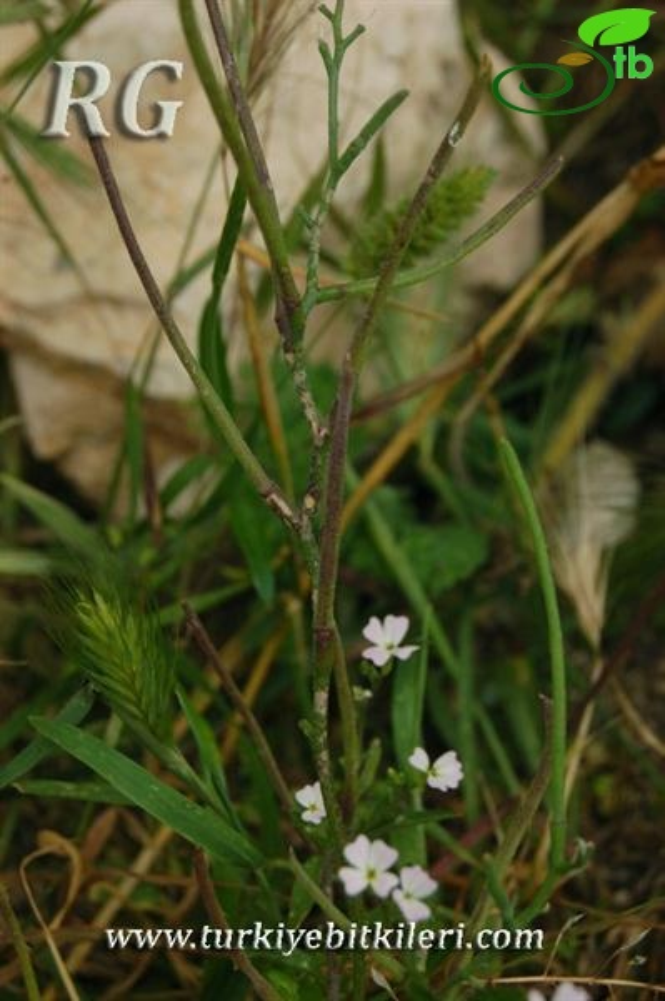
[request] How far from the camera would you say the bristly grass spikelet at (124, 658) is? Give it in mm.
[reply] Around 571 millimetres.
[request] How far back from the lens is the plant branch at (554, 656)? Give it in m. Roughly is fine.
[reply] Its depth is about 0.58 metres.
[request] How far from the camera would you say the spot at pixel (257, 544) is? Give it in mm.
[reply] Approximately 741 millimetres.
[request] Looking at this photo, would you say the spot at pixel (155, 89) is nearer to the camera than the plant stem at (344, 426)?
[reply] no
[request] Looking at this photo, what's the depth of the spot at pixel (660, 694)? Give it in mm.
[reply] About 834 millimetres from the camera.
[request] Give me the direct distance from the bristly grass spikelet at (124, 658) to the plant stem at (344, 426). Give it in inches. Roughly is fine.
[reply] Close to 3 inches.
